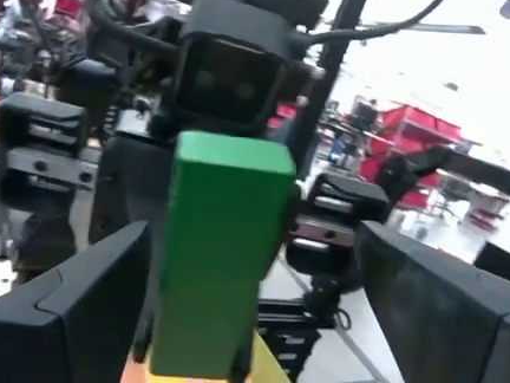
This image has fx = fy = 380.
What about the green block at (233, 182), within 1 cm of the jaw tips? (yes/no)
No.
